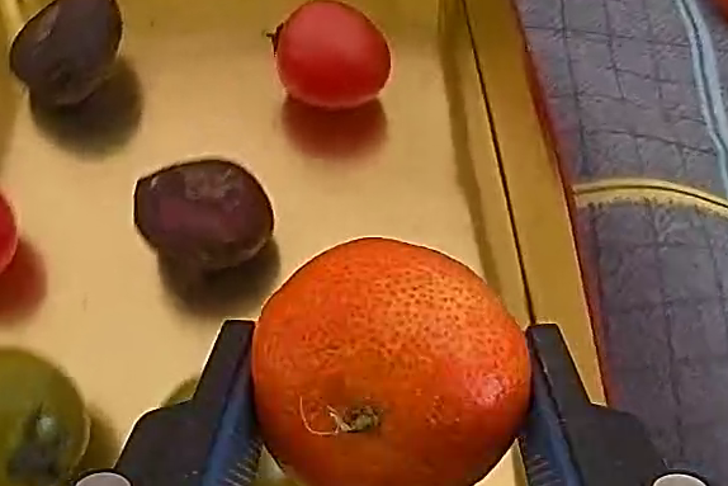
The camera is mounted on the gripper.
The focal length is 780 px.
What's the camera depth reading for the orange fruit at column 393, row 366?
~9.3 centimeters.
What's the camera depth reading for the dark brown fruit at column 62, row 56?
~21.9 centimeters.
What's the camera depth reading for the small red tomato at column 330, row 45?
~22.0 centimeters.
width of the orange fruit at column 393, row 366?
~3.7 centimeters.
